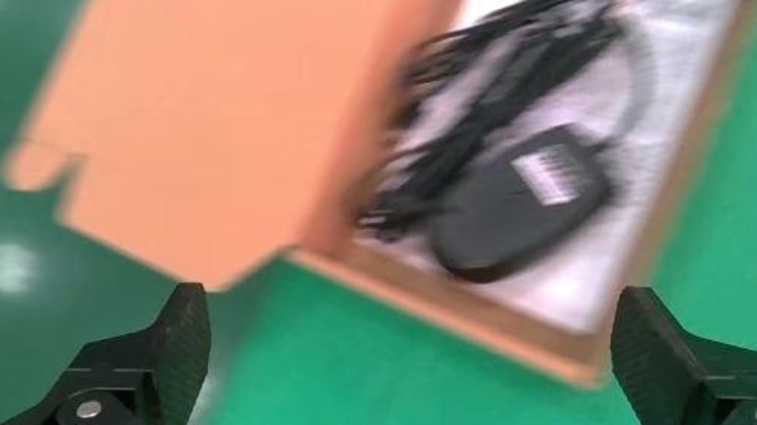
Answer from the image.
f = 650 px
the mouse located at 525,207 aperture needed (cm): 6
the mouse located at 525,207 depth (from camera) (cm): 35
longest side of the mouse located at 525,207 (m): 0.10
